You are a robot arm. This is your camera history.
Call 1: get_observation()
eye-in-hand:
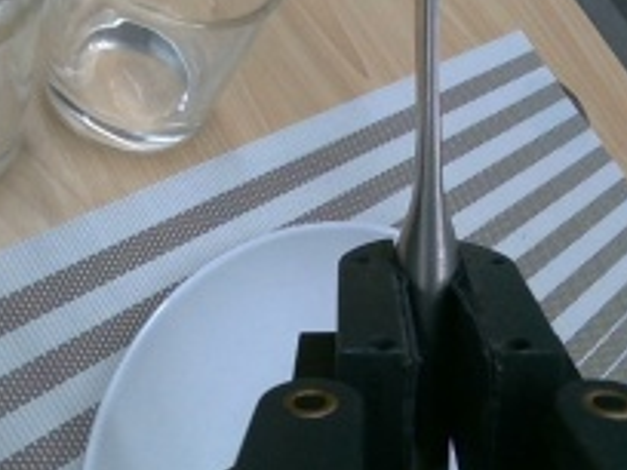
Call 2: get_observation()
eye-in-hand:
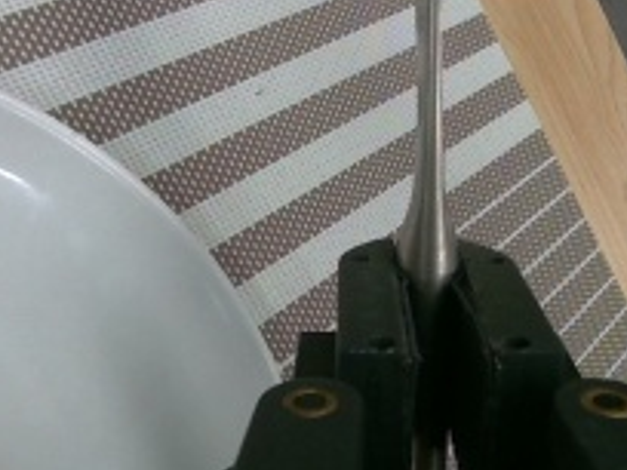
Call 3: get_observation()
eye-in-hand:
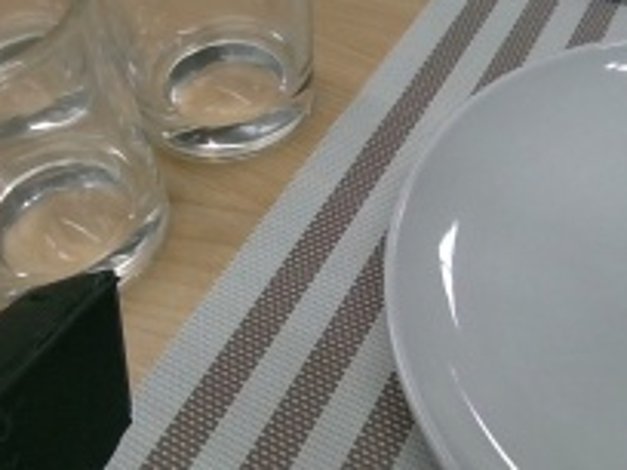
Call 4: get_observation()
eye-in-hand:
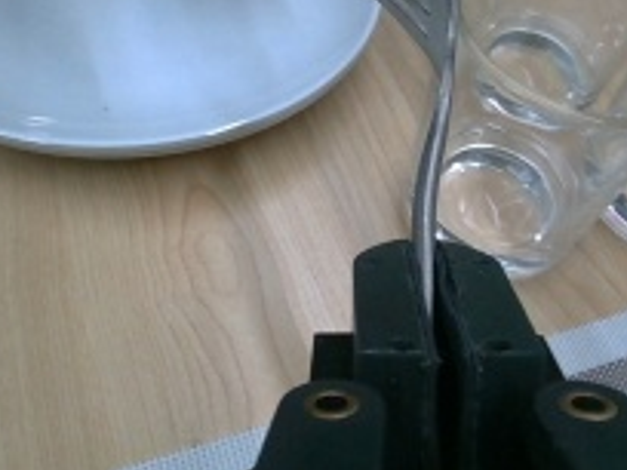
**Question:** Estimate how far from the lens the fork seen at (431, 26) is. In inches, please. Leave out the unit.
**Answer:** 5.2

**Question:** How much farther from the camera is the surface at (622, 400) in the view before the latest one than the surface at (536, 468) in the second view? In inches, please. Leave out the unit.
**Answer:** 3.5

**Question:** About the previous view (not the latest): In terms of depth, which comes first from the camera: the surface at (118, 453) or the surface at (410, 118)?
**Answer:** surface at (118, 453)

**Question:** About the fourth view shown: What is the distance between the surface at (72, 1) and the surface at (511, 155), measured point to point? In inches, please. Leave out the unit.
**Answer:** 7.4

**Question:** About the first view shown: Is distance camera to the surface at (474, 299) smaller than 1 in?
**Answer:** no

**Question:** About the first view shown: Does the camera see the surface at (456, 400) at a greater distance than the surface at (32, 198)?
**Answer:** no

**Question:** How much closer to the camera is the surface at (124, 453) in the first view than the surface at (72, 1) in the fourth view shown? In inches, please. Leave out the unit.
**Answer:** 2.5

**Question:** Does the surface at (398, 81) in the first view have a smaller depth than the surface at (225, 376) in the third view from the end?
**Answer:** no

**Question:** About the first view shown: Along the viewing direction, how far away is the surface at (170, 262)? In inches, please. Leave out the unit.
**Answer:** 9.8

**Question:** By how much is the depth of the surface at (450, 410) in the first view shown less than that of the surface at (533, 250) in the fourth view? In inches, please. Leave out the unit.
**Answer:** 4.7

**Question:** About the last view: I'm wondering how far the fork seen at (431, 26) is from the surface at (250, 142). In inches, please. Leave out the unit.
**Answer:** 5.0

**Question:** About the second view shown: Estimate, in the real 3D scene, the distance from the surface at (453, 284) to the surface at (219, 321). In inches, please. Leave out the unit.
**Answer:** 2.6

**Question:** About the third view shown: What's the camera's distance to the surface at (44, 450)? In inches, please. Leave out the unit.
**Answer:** 2.8

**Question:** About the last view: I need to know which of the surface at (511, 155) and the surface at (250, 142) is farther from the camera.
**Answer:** surface at (250, 142)

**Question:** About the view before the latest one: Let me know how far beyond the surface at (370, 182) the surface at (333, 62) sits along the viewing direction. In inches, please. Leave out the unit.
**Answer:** 1.5

